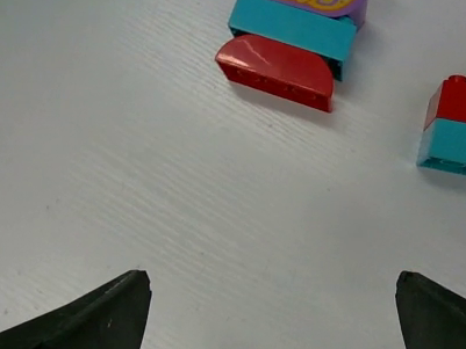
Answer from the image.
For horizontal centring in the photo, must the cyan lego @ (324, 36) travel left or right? left
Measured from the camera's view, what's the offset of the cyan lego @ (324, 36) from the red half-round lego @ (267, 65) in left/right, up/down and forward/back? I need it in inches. right 1.1 inches; up 0.5 inches; back 0.1 inches
